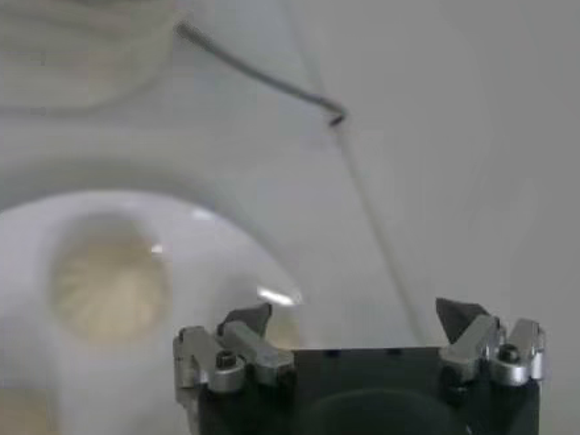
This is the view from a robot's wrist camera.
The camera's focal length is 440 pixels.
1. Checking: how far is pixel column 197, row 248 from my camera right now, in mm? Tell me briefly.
Depth: 399 mm.
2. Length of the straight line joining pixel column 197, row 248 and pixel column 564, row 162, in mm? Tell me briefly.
348 mm
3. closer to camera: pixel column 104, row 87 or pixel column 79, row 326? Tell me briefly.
Pixel column 79, row 326 is in front.
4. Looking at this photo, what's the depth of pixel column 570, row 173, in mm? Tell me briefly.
Pixel column 570, row 173 sits about 373 mm away.
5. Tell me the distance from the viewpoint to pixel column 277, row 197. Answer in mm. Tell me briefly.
Its depth is about 502 mm.
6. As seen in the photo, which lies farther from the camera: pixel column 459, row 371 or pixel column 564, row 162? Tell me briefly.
I think pixel column 564, row 162.
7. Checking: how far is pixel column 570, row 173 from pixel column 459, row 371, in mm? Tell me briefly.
About 317 mm, straight-line.
